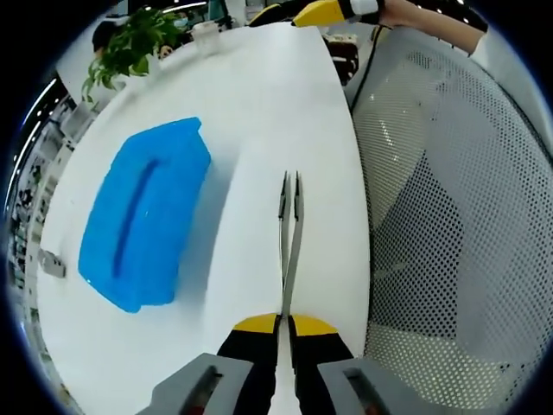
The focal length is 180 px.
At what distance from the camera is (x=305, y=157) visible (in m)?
0.170

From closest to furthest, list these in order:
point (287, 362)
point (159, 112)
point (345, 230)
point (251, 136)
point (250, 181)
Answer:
point (287, 362), point (345, 230), point (250, 181), point (251, 136), point (159, 112)

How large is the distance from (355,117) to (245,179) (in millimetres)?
178

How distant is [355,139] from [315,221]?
0.367 ft

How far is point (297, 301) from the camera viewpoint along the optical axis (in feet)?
0.414

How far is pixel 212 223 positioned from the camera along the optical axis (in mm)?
151

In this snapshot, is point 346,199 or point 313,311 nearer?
point 313,311

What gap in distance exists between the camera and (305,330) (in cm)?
8.5

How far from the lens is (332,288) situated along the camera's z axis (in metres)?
0.128

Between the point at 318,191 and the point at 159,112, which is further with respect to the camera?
the point at 159,112

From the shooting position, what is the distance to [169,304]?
12.6cm

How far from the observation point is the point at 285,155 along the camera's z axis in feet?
0.565

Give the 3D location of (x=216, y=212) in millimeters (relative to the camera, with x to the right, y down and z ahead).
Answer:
(-63, -12, 154)

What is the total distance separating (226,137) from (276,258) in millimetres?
152

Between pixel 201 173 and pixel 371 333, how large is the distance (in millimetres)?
218

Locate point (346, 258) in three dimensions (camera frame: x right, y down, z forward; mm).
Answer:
(46, 26, 135)

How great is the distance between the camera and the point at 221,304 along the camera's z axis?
0.127 metres

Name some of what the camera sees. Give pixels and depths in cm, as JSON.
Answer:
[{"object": "white table", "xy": [251, 113], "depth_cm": 20.1}]
